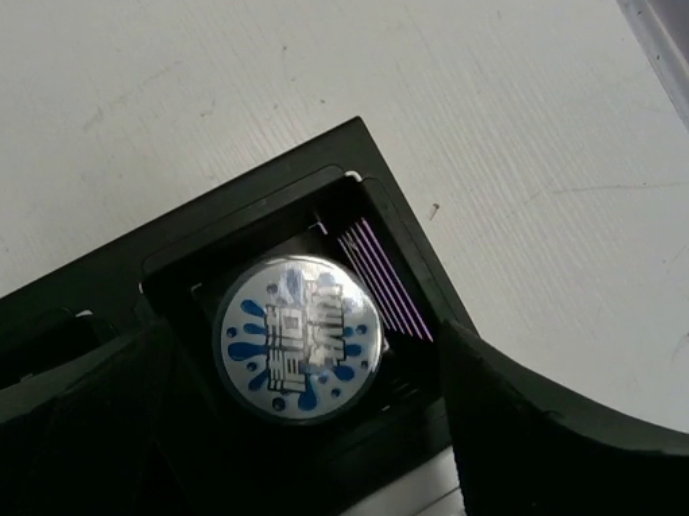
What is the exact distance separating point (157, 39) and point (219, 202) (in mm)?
180

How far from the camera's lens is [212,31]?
297mm

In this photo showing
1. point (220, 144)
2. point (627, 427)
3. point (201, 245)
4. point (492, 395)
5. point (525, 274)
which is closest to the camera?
point (627, 427)

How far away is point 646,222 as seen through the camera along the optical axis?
32.7 cm

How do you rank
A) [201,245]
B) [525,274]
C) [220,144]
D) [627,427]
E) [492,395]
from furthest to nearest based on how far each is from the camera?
[525,274] > [220,144] > [201,245] > [492,395] > [627,427]

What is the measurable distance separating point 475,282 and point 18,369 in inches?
9.17

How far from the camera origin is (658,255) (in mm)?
327

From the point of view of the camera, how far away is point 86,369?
0.101 meters

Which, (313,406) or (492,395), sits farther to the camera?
(313,406)

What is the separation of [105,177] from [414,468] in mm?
221

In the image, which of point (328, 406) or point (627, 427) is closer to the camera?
point (627, 427)

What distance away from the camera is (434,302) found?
0.169 m

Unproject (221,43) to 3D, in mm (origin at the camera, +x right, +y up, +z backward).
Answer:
(-69, 121, -298)

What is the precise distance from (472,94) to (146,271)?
0.233m

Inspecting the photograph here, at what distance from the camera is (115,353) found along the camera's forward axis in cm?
11.3

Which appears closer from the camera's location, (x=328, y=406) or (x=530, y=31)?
(x=328, y=406)

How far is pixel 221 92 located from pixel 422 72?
0.117 metres

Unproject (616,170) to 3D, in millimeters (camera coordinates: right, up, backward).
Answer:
(166, 53, -327)

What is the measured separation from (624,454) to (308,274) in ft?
0.447

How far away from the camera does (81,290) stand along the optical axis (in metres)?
0.154

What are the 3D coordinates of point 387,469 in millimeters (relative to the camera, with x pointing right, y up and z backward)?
(13, -66, -164)

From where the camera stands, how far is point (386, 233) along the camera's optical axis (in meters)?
0.173

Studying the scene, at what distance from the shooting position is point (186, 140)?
11.42 inches
